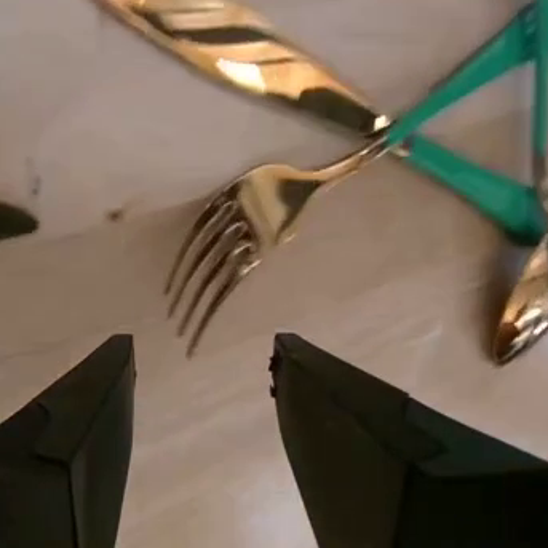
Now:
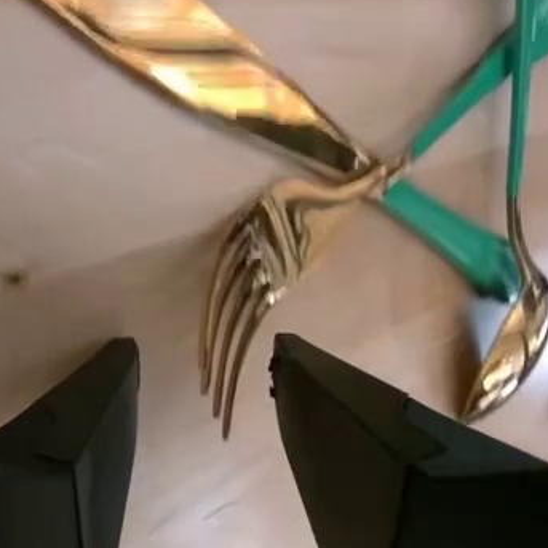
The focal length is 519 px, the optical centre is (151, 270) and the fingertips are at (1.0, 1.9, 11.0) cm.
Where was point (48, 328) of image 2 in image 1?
[138, 253]
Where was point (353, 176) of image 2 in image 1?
[371, 138]
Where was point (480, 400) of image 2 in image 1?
[512, 339]
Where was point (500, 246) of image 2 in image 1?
[529, 197]
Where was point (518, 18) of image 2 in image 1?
[537, 0]
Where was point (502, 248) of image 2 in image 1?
[531, 198]
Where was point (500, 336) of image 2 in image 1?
[524, 278]
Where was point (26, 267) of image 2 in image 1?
[123, 208]
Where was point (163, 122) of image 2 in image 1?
[217, 99]
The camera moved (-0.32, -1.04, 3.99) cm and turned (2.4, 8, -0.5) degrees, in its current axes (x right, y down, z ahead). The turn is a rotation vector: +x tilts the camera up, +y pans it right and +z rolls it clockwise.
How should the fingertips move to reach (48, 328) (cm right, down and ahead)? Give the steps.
Match in image 1: (138, 253)
Lens distortion: small
With the camera's turn undone = (138, 253) rotated by (-2.4, -8, 0.5) degrees = (65, 274)
Parallax in y = 274 - 328 = -54 px
Pixels from centre = 274 - 270 = 4 px
Depth = (focal length · move down - pixels from centre · move ahead) / parallax = (519 · (-1.04) - 4 · 3.99) / (-54) = (-539.76 - 15.96) / (-54) = -555.72 / (-54) = 10.3 cm
Right of the camera = (x - centre x) · depth / focal length = (48 - 151) · 10.3 / 519 = -2.0 cm
Down from the camera = (y - centre y) · depth / focal length = (328 - 270) · 10.3 / 519 = 1.2 cm
From the fingertips = (right, down, depth) - fingertips = (-2.0, 1.2, 10.3) - (1.0, 1.9, 11.0) = (-3.0, -0.7, -0.7) cm
Between the fingers? maybe
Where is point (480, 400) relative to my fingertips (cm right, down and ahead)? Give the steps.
Match in image 1: (512, 339)
Lens distortion: small
With the camera's turn undone = (512, 339) rotated by (-2.4, -8, 0.5) degrees = (415, 357)
Parallax in x = 415 - 480 = -65 px
Pixels from centre = 415 - 151 = 264 px
Depth = (focal length · move right - pixels from centre · move ahead) / parallax = (519 · (-0.32) - 264 · 3.99) / (-65) = (-166.08 - 1053.36) / (-65) = -1219.44 / (-65) = 18.8 cm
Right of the camera ≈ 12.1 cm
Down from the camera ≈ 4.8 cm
From the fingertips = (right, down, depth) - fingertips = (12.1, 4.8, 18.8) - (1.0, 1.9, 11.0) = (11.1, 2.9, 7.8) cm
Between the fingers? no
